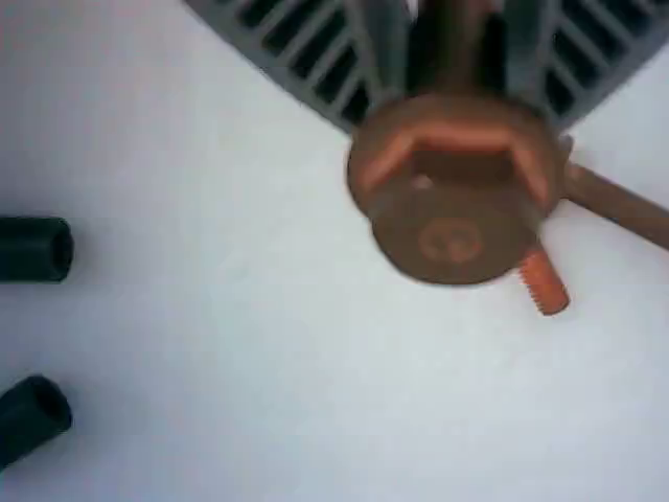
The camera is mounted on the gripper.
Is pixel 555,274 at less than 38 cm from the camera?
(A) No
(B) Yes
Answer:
B
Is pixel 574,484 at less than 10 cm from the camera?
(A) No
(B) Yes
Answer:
A
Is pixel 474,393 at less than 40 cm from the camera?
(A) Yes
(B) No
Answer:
A
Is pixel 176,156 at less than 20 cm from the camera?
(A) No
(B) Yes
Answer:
A
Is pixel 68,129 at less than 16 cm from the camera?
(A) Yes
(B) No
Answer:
B
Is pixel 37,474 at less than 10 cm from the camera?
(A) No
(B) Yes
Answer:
A
